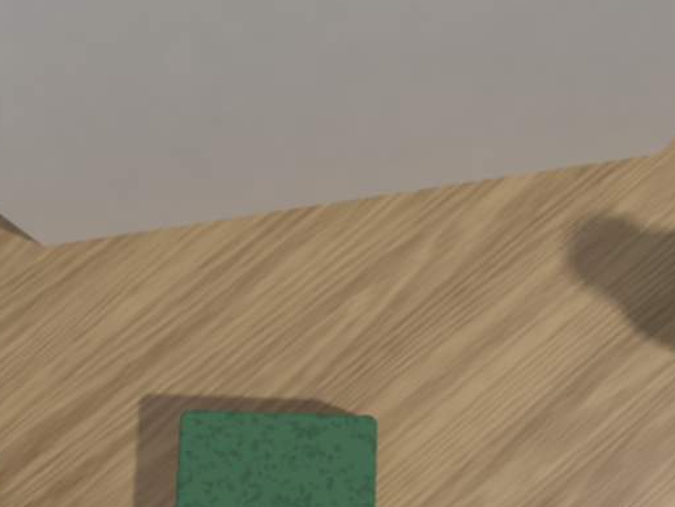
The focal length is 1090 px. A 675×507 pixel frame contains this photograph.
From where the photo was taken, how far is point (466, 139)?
0.369 meters

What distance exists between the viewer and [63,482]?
0.406 m

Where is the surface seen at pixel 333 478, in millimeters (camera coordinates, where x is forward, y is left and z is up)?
(376, 1, -78)

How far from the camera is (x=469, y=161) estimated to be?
1.305 ft

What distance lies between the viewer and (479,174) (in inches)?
16.48

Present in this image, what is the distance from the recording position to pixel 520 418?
409mm

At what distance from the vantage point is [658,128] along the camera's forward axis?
39.3 centimetres

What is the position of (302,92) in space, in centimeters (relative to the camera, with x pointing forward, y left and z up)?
(30.1, 1.0, 4.4)

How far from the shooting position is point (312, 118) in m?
0.323

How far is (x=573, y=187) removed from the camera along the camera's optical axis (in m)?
0.427

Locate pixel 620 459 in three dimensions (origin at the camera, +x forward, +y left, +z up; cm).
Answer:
(40.6, -10.6, -7.7)

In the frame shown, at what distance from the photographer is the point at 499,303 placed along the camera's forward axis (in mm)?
418
